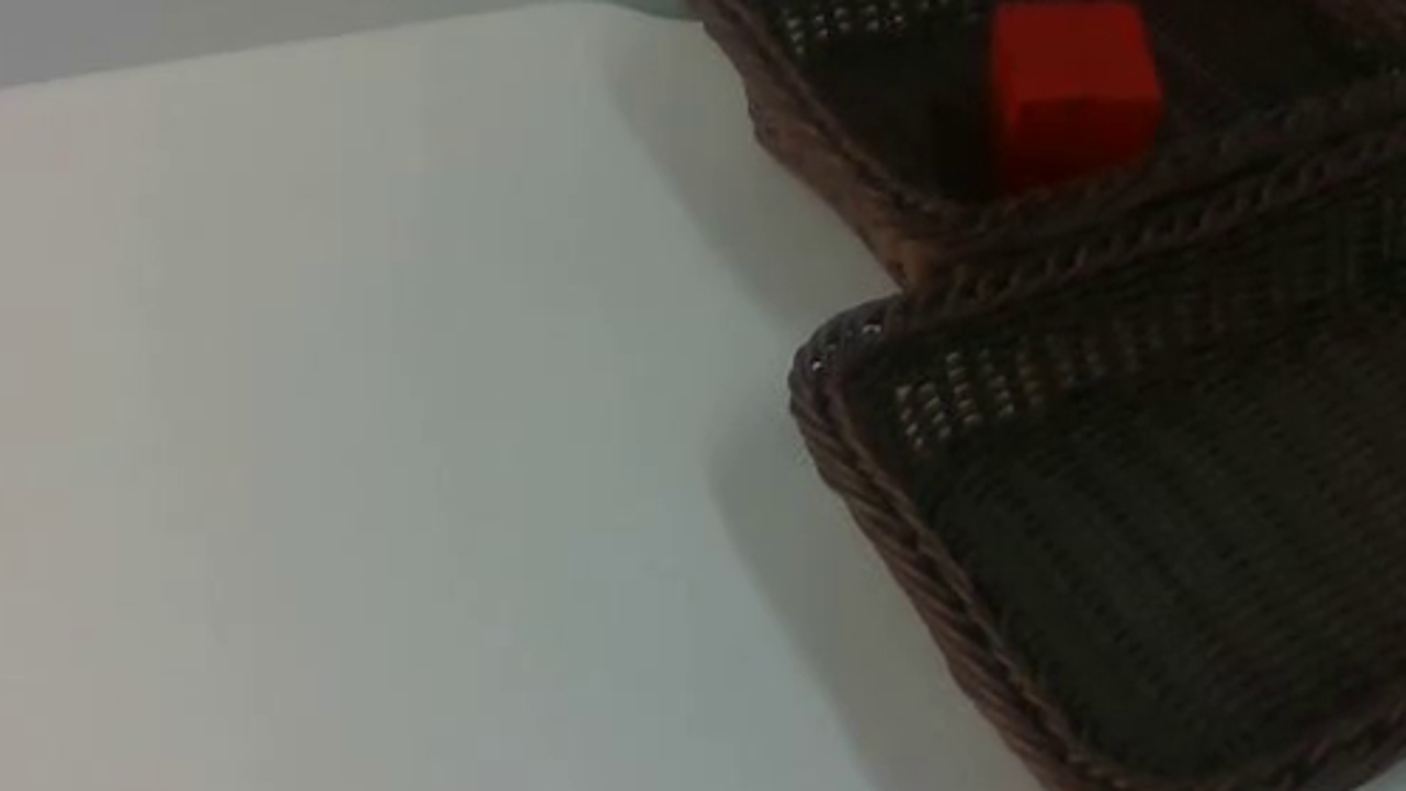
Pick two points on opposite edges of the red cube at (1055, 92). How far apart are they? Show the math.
Actual size: about 5.5 cm
Endpoints: (995, 97), (1162, 86)
Size in pixels = sqrt((1162 - 995)^2 + (97 - 86)^2) = 167 px
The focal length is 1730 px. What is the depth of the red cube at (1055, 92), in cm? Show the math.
Distance from the camera = focal length * actual size / size in pixels = 1730 * 5.5 / 167 = 57.0 cm
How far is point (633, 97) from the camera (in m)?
0.669
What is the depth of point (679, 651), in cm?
51.0
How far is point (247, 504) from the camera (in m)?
0.537
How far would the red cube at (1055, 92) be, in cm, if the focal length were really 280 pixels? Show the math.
Distance from the camera = focal length * actual size / size in pixels = 280 * 5.5 / 167 = 9.2 cm
